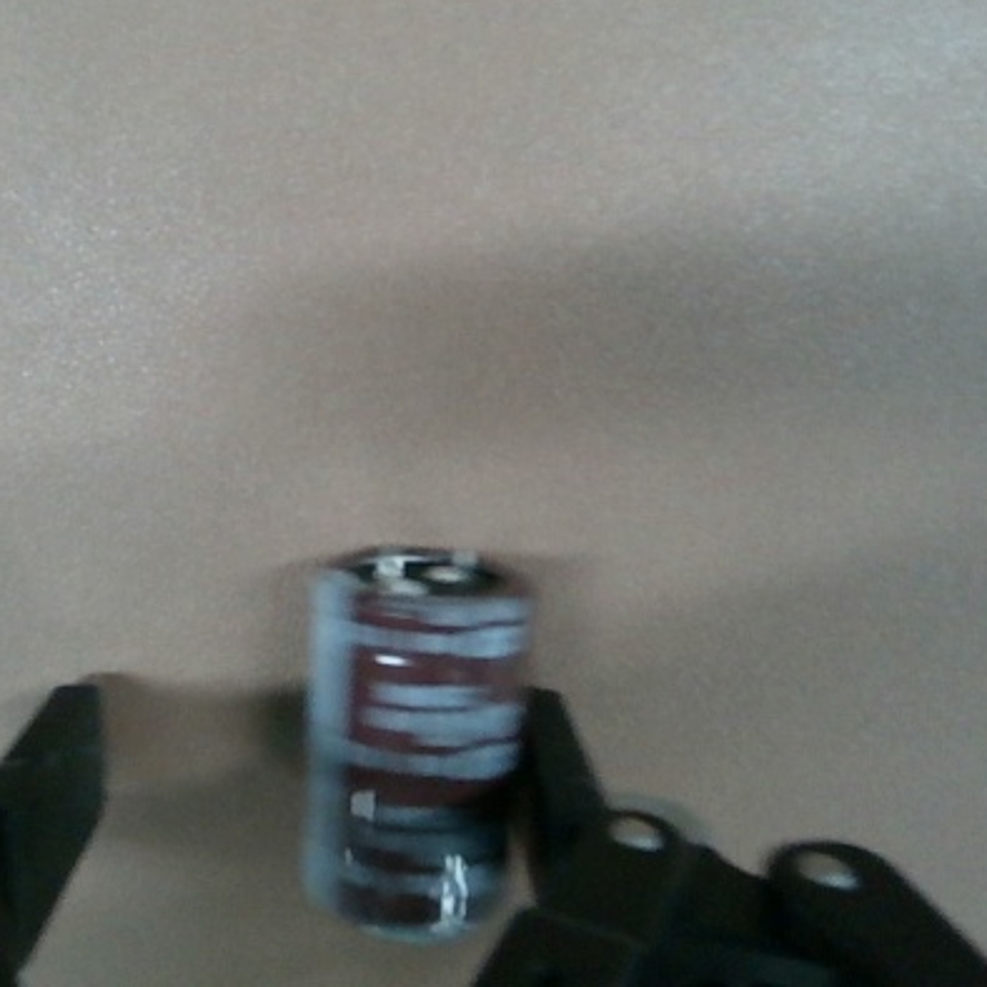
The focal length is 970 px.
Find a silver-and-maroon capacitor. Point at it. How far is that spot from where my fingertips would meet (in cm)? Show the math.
Where the fingertips would meet: at (305, 763), depth ≈ 16.4 cm
Silver-and-maroon capacitor: at (422, 630), depth ≈ 12.1 cm
Forward = object depth − fingertip depth = 12.1 − 16.4 = -4.3 cm
Right of the fingertips ≈ 1.7 cm
Down from the fingertips ≈ -3.3 cm
Straight-line distance = √(forward² + right² + down²) = √((-4.3)² + 1.7² + (-3.3)²) = 5.7 cm
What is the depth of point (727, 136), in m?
0.14
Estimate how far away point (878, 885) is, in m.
0.10
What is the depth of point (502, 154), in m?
0.14
